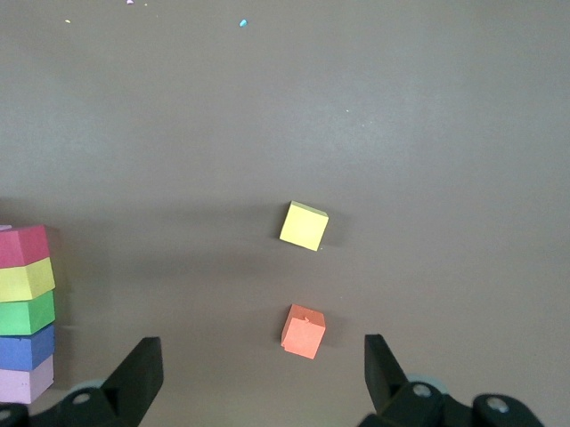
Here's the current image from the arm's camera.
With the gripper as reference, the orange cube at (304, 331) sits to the right.
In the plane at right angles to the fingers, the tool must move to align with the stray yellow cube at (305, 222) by 0.044 m to the right and 0.003 m up.
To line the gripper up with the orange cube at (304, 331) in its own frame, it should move 0.043 m to the right and 0.180 m down.
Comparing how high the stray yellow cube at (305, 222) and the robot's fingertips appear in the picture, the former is higher.
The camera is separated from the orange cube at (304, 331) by 0.571 m.
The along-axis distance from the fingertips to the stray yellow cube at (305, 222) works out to 0.382 m.
